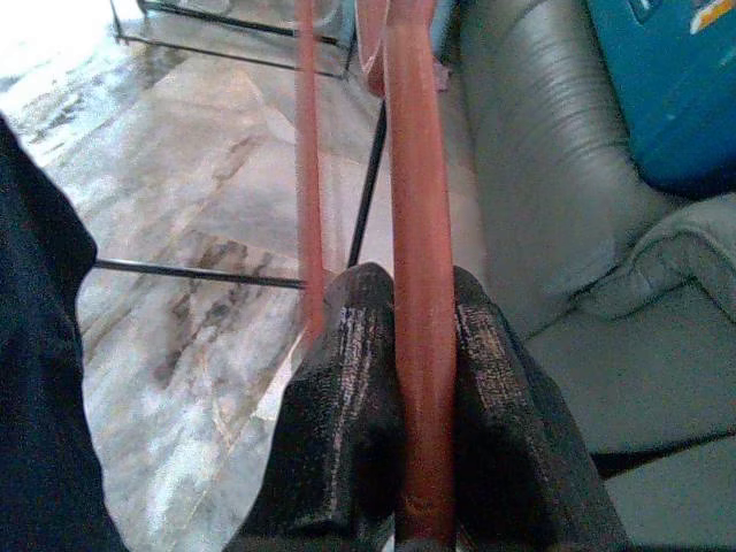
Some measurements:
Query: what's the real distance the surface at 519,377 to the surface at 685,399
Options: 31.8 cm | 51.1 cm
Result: 51.1 cm
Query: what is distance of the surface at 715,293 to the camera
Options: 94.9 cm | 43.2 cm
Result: 43.2 cm
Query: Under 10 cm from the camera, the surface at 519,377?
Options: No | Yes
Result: Yes
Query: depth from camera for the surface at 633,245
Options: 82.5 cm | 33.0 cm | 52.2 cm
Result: 52.2 cm
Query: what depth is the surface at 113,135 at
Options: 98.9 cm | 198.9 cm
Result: 98.9 cm
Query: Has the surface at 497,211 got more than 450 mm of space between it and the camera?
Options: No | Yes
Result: Yes
